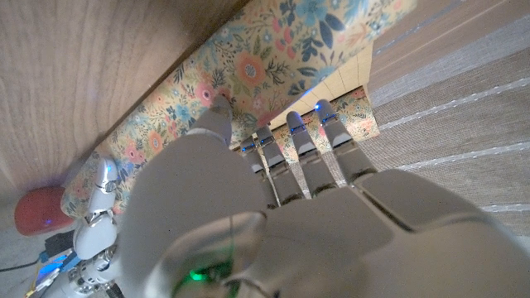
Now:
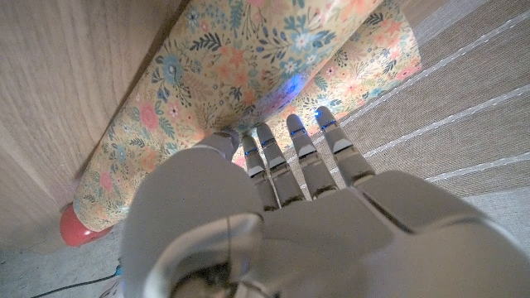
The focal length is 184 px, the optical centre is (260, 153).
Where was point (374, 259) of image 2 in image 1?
on the gripper
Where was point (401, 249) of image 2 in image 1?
on the gripper
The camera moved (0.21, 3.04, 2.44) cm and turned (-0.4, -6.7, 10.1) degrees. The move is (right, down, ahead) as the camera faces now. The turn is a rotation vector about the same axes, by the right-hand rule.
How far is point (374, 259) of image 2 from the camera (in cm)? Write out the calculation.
In image 1: it moves with the camera, so can't triangulate
Depth by eye: about 4.9 cm
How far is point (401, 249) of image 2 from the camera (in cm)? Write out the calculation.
In image 1: it moves with the camera, so can't triangulate
Depth by eye: about 4.9 cm
